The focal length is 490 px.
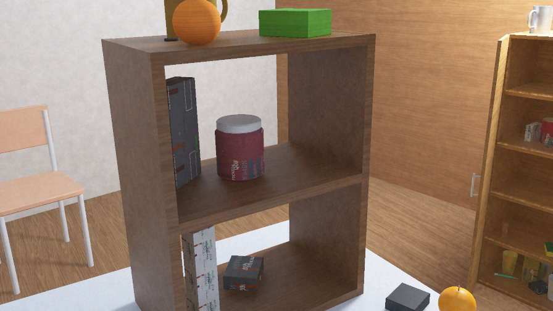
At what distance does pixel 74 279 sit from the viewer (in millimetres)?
2583

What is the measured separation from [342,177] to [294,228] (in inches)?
11.72

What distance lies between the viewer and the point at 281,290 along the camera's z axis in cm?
96.6

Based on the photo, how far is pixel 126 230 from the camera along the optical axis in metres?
0.914

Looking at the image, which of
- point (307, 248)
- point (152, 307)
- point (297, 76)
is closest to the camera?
point (152, 307)

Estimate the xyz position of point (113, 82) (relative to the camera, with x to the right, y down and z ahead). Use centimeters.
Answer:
(-26.5, -11.8, 79.4)

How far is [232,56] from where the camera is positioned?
683mm

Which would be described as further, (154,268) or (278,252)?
(278,252)

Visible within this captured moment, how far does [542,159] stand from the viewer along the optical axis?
94.93 inches

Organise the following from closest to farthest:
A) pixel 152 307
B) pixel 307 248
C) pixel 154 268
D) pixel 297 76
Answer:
pixel 154 268
pixel 152 307
pixel 297 76
pixel 307 248

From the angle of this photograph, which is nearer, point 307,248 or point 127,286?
point 127,286

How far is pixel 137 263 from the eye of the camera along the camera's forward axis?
0.893 metres

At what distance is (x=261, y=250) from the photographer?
3.651ft

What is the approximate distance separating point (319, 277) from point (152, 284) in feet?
1.143

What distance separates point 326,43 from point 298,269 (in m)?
0.499

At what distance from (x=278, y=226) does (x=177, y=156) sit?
1.682 feet

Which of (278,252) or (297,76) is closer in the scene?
(297,76)

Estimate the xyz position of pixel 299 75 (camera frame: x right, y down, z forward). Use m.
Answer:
(0.046, -0.163, 0.994)

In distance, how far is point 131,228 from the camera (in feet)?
2.890

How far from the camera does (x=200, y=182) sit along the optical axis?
2.805 feet

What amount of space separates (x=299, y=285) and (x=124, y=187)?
0.393 metres

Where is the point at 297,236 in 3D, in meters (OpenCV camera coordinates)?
(0.049, 0.186, 1.118)

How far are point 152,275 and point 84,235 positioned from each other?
2.008m
